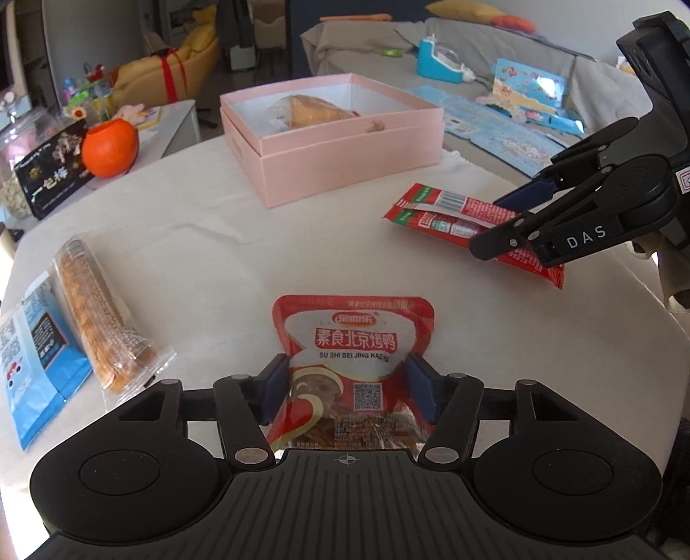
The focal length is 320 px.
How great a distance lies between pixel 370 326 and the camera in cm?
15.8

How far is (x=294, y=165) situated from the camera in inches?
10.22

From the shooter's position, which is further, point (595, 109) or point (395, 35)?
point (395, 35)

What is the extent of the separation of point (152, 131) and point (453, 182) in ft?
3.15

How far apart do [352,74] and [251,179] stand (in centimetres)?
25.6

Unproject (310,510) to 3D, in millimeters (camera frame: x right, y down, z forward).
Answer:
(-6, 39, 45)

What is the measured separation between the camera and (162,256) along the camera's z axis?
236 mm

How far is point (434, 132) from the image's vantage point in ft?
1.00

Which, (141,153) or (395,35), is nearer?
(141,153)

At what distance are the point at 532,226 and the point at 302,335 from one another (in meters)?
0.13

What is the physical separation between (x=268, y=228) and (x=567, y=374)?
0.810ft

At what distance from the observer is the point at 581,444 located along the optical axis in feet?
0.17

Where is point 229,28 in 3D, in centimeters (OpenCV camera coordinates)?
(-69.0, -151.6, 137.0)

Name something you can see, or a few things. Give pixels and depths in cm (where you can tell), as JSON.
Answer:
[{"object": "long clear-wrapped biscuit pack", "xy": [99, 310]}, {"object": "open pink box", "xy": [345, 163], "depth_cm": 28.3}, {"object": "blue packet", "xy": [30, 357]}, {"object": "sachet", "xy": [436, 215], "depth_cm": 22.6}, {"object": "red vacuum pouch", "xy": [352, 340], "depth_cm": 15.2}]

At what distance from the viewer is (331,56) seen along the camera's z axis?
4.638 ft

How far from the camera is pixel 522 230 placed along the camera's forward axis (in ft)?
0.52

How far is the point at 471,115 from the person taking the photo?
71.4cm

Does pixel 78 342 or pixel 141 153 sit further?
pixel 141 153
